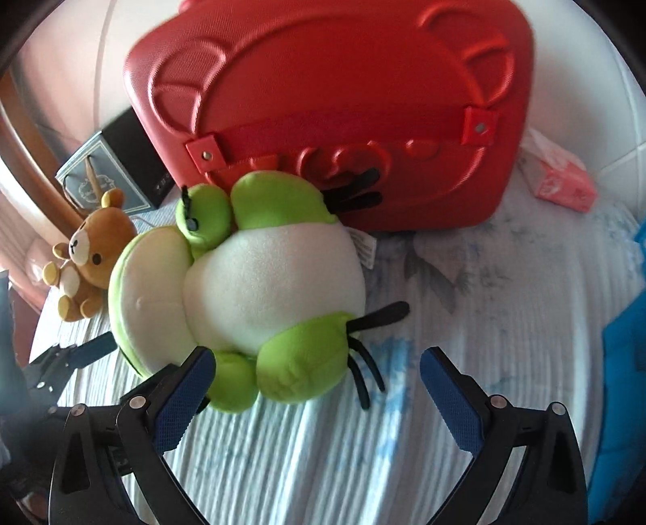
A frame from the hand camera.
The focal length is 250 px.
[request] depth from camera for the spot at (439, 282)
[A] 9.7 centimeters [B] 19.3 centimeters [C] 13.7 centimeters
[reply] [B]
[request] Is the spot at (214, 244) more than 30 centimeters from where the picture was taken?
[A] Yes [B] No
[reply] [B]
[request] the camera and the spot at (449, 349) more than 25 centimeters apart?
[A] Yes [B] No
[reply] [B]
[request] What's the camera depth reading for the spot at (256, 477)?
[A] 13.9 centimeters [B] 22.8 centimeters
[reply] [A]
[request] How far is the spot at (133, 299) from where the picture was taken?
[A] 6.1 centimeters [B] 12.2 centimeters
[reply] [B]
